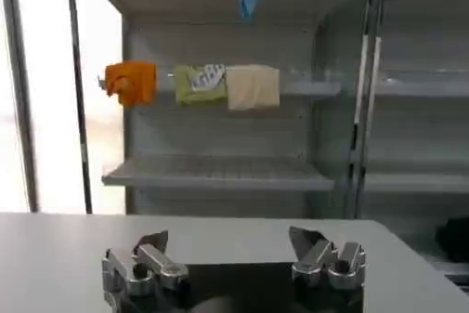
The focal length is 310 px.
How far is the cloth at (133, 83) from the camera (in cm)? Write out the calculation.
True size ≈ 18.6 cm
Opposite edges: (105, 83), (155, 83)
Size in pixels = 155 − 105 = 50 px
Depth = focal length × true size ÷ size in pixels = 310 × 18.6 ÷ 50 = 115.3 cm
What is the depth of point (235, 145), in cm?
153.6
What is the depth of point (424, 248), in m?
1.42
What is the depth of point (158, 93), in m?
1.15
